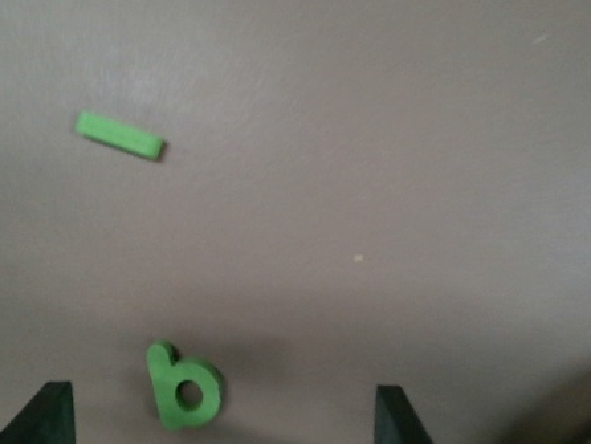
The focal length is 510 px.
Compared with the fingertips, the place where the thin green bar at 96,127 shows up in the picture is higher.
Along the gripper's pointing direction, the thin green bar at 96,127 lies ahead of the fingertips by 3.5 cm.
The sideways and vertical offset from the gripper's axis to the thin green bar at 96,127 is 5.0 cm left and 8.8 cm up.
